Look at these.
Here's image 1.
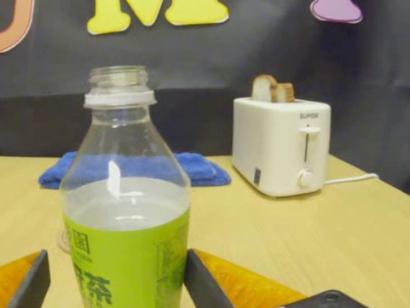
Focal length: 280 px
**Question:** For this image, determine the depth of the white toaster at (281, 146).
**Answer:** 42.2 centimetres

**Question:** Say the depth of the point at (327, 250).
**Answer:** 29.0 centimetres

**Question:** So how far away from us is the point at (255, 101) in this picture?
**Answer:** 51.0 centimetres

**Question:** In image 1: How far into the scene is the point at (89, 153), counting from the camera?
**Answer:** 11.3 centimetres

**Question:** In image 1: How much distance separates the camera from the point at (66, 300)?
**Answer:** 18.8 centimetres

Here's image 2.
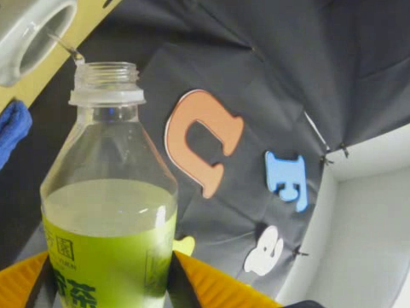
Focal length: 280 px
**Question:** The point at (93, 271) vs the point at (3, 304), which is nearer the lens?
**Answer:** the point at (3, 304)

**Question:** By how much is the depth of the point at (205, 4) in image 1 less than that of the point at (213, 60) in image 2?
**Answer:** 44.2 centimetres

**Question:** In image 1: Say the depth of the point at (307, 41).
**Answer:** 58.6 centimetres

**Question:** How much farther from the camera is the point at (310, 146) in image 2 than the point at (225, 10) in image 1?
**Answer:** 92.3 centimetres

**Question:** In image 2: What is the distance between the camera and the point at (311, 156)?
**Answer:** 150.5 centimetres

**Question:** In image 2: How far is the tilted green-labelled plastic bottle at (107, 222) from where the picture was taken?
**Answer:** 9.6 centimetres

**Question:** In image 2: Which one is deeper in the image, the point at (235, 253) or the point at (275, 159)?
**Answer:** the point at (275, 159)

